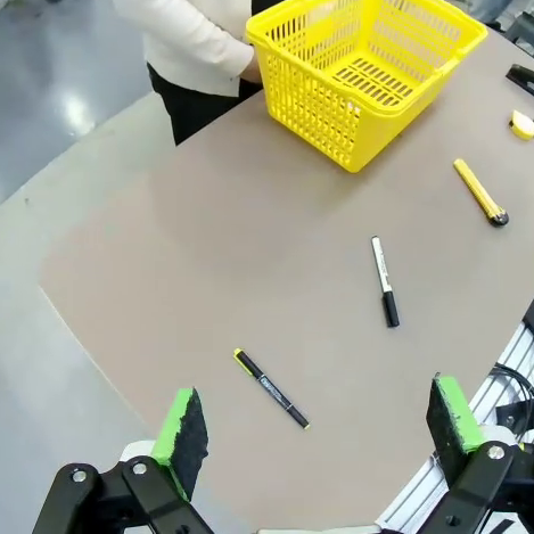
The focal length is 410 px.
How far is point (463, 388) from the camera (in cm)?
52.9
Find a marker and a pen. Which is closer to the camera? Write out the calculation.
Marker: at (384, 279), depth ≈ 57.7 cm
Pen: at (271, 386), depth ≈ 50.0 cm
Comparison: 50.0 < 57.7
Closer to the camera: pen
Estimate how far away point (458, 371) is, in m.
0.538
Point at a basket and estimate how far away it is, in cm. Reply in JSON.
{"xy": [363, 62], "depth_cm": 76.1}
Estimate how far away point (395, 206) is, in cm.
63.4
